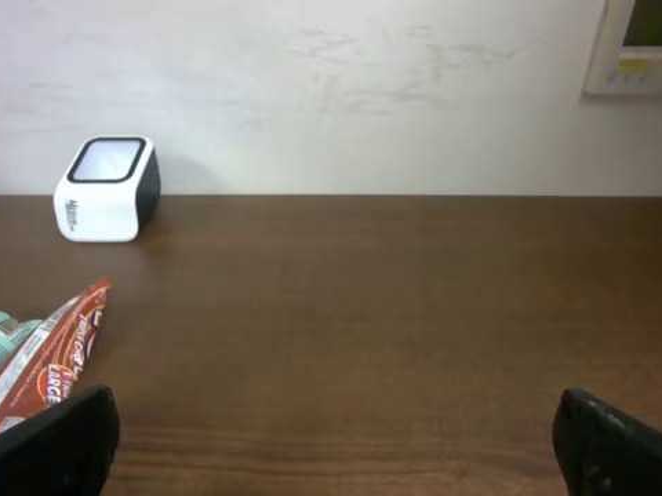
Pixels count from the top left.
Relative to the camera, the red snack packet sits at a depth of 30 centimetres.
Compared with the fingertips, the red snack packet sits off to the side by 20 centimetres left.
